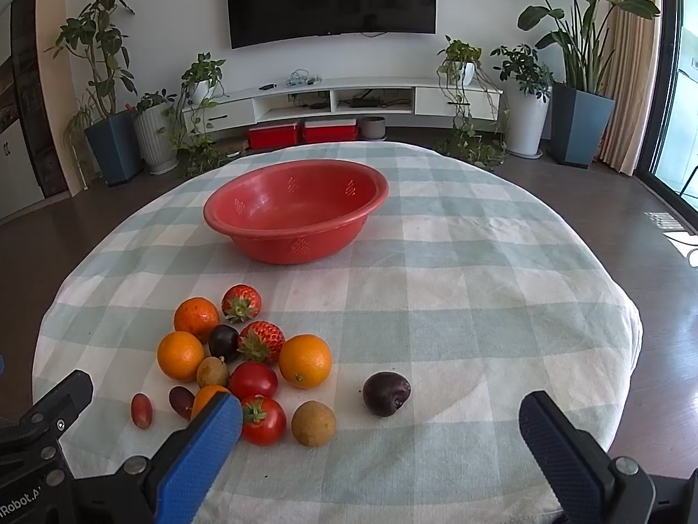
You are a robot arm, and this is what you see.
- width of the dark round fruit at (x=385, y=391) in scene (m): 0.027
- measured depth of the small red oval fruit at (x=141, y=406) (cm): 19.1
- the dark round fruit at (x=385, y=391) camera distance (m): 0.205
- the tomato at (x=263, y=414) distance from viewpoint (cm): 17.8
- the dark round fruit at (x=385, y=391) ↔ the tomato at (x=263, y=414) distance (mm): 76
